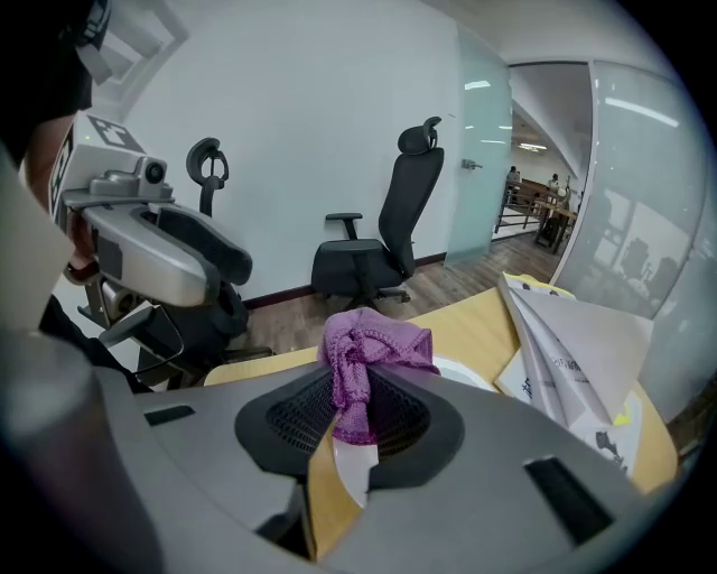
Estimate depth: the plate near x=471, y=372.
0.14 metres
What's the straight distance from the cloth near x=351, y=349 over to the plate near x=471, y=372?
0.14 metres
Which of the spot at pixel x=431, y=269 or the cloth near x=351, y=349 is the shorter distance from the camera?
The cloth near x=351, y=349
